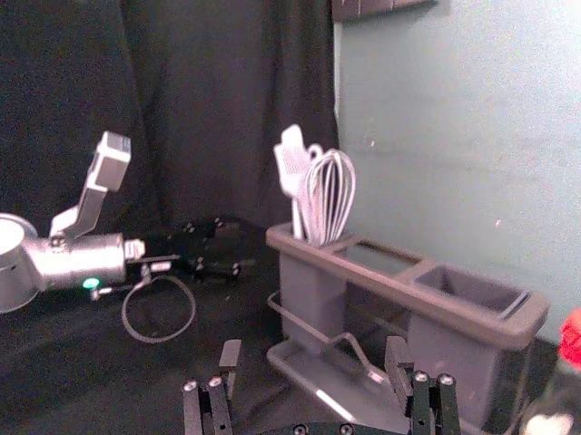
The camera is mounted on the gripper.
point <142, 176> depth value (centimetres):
79
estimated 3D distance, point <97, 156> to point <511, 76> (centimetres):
70
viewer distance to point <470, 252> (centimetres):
79
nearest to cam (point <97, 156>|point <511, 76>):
point <97, 156>
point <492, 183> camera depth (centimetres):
72
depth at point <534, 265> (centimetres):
70
